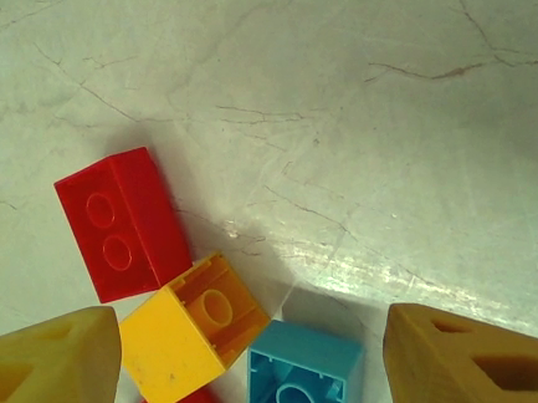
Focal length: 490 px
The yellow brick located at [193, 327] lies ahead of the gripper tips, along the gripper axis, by 4.1 cm.
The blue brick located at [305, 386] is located 6.6 cm from the end effector's fingertips.
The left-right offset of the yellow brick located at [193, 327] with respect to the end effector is 1.7 cm left.
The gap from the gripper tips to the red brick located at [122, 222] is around 8.8 cm.
